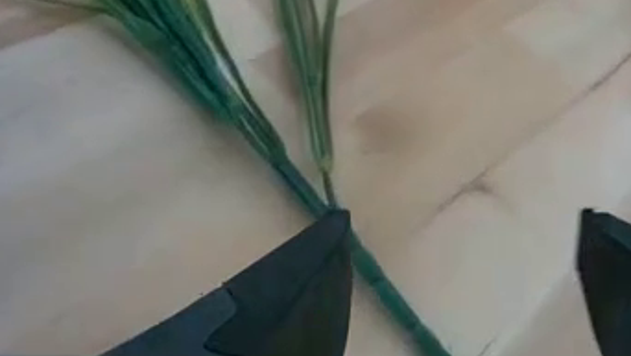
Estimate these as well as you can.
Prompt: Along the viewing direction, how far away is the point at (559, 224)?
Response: 0.206 metres or so.

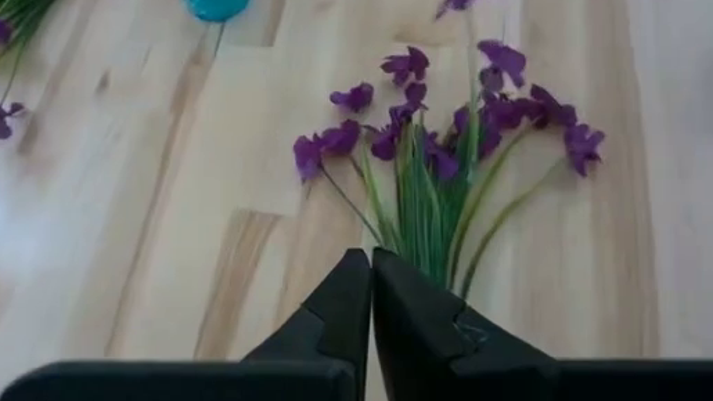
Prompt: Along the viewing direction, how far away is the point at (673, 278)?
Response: 0.263 metres or so.

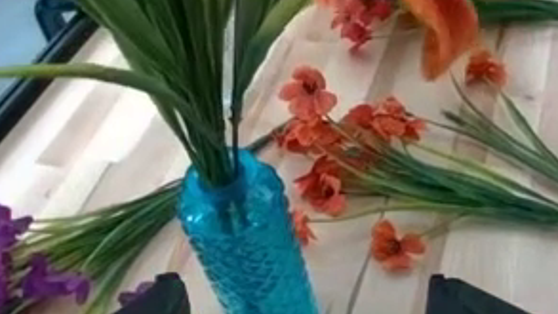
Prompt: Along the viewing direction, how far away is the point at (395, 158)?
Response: 0.423 metres or so.

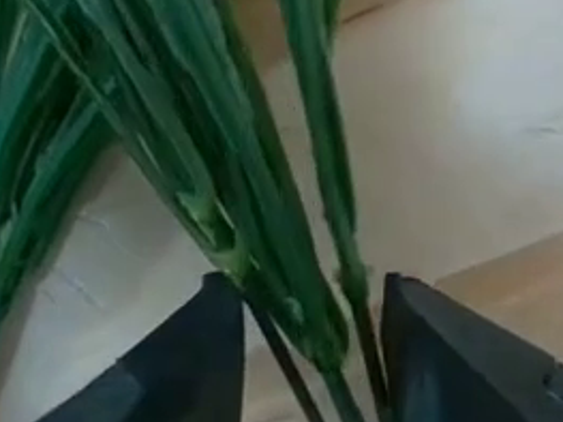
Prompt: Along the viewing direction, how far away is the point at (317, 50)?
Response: 0.101 metres or so.

